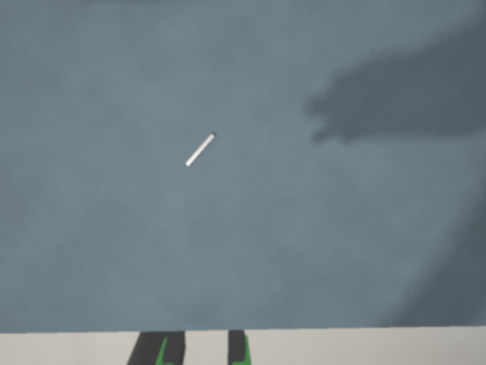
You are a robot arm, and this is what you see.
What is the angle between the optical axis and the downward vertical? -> 15 deg
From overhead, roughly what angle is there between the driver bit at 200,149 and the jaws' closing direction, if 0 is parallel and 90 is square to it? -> 48 deg
